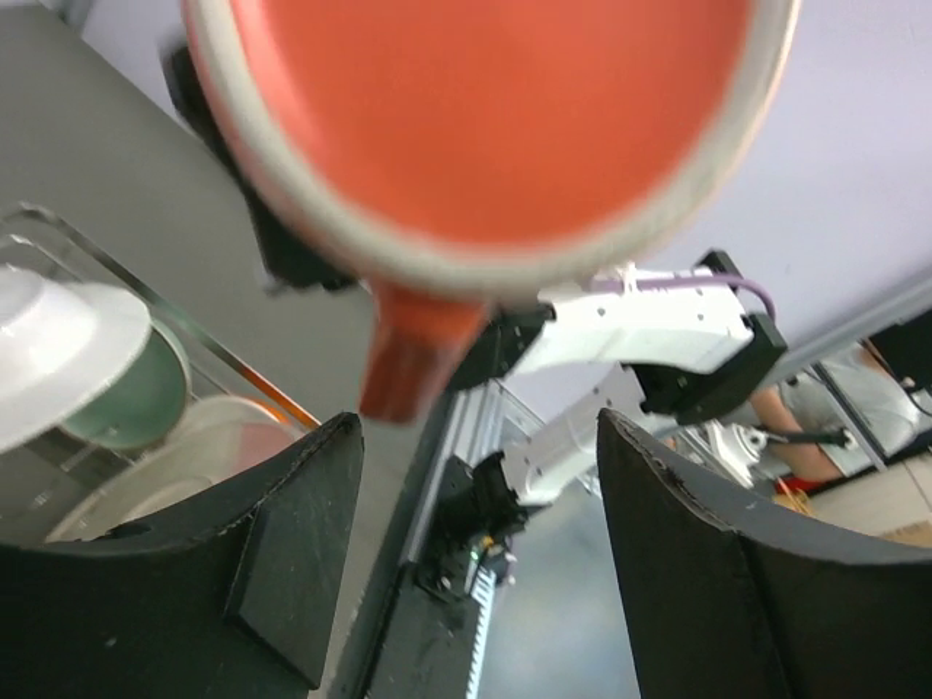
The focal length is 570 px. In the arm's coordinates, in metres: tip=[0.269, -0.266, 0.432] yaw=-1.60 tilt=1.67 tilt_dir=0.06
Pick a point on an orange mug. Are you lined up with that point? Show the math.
Orange mug: at (474, 153)
Spot straight below the gripper: below the picture
Offset right in the picture ≈ -0.059 m
Offset up in the picture ≈ -0.042 m (measured in the arm's xy plane; from this camera angle, the point appears above the landing spot)
Picture right, in the arm's axes = (cos(yaw), sin(yaw)) = (cos(-1.60), sin(-1.60)) = (-0.029, -1.000)
Picture up, in the arm's axes = (-sin(yaw), cos(yaw)) = (1.000, -0.029)
Move = offset right * picture right + offset up * picture up = -0.059 * (-0.029, -1.000) + (-0.042) * (1.000, -0.029) = (-0.040, 0.060) m
Goal = tip + move = (0.269, -0.266) + (-0.040, 0.060) = (0.229, -0.206) m
Distance to move = sqrt((-0.040)^2 + 0.060^2) = 0.072 m
Lined up (within 0.02 m)? 0.072 >= 0.02, so no
